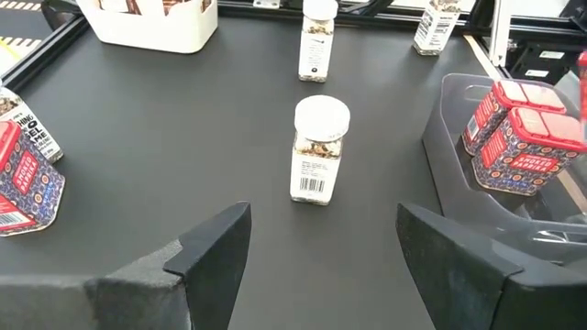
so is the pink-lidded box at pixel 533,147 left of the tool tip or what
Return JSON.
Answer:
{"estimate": false}
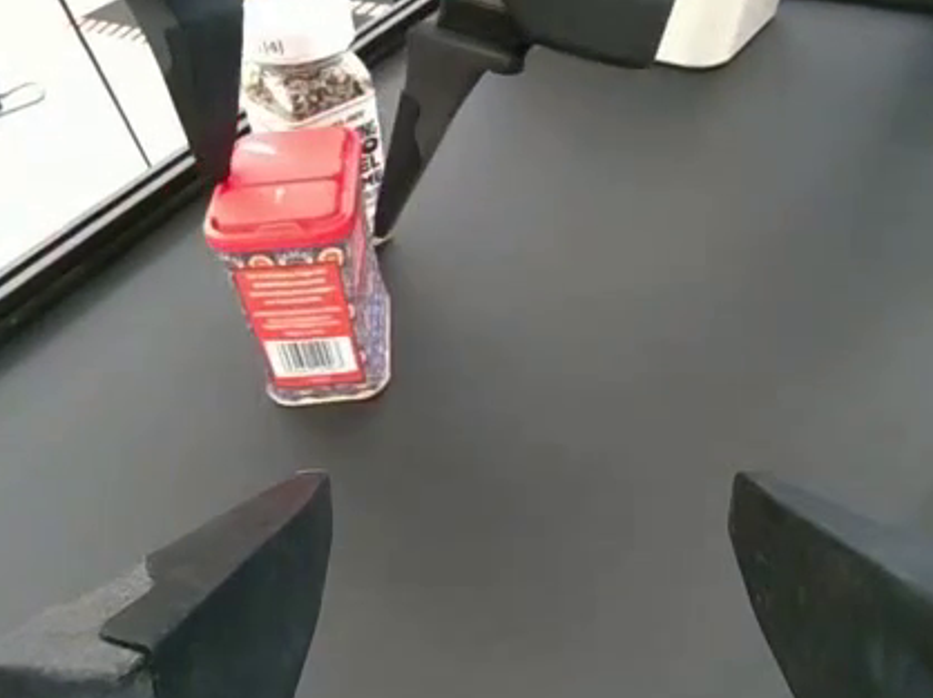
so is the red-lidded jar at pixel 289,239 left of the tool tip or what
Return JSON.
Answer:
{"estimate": true}
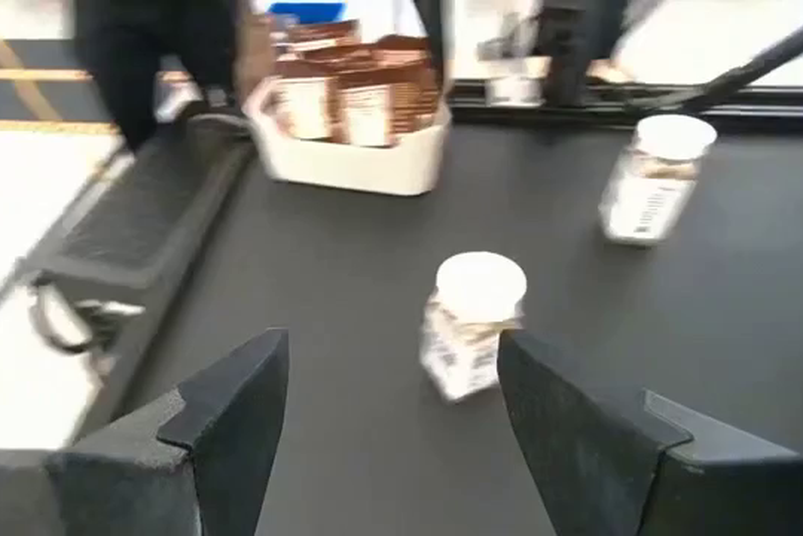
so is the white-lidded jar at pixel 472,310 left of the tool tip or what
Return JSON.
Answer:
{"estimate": false}
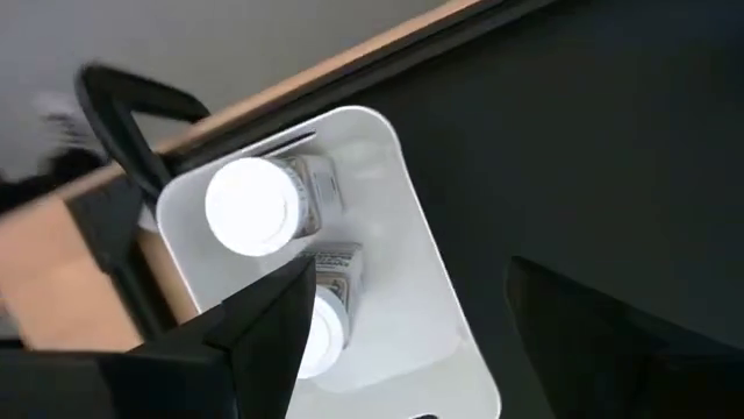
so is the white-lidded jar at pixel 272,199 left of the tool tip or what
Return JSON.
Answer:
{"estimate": true}
